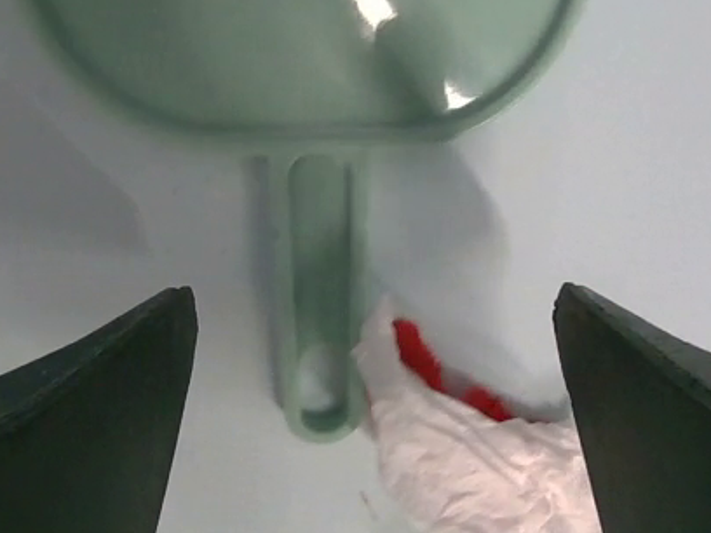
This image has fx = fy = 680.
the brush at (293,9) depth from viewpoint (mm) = 143
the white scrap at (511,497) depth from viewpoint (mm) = 175
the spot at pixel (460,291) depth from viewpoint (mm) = 178
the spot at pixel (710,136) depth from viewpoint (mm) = 168
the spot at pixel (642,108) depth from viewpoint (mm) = 163
